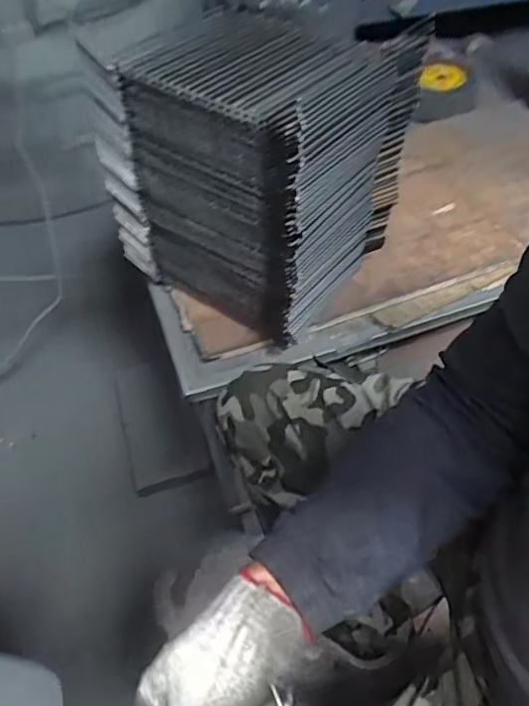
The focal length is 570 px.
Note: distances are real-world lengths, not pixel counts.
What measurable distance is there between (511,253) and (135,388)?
29.07 inches

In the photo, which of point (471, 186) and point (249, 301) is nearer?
point (249, 301)

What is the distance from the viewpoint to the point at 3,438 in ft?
3.89

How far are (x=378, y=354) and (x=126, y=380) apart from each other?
0.58 m

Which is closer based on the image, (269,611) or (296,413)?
(269,611)

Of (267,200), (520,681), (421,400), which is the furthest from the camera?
(267,200)

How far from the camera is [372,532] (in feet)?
1.36

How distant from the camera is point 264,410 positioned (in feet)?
2.05

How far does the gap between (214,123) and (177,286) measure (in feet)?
0.95

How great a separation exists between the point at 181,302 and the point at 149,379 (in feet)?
1.35

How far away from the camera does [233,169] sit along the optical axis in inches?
22.41

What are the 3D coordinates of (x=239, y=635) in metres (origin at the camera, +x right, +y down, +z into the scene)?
(-0.016, 0.182, 0.367)

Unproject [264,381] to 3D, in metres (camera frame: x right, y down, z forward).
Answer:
(-0.001, 0.032, 0.644)

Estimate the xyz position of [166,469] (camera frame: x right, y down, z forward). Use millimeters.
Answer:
(-189, 225, 1102)

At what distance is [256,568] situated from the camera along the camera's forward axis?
39.8 centimetres

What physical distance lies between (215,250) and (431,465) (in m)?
0.36

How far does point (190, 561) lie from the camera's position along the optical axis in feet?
3.37

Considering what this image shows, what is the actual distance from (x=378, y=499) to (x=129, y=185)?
486mm

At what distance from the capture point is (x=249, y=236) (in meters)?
0.62

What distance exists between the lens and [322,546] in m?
0.40

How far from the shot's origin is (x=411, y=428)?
1.451ft

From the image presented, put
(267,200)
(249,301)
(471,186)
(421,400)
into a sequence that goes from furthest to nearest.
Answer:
(471,186)
(249,301)
(267,200)
(421,400)

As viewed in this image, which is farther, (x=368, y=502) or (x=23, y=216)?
(x=23, y=216)
